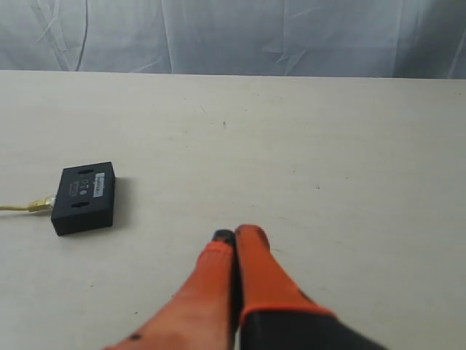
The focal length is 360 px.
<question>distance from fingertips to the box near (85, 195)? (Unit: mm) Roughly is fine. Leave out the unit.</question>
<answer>298</answer>
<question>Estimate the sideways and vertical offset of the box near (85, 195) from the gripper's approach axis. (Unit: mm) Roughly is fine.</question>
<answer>left 151, down 92</answer>
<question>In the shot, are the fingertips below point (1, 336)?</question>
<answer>no</answer>
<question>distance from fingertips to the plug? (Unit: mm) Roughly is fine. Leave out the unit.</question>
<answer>335</answer>
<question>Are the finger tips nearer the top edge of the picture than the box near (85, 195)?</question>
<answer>no</answer>
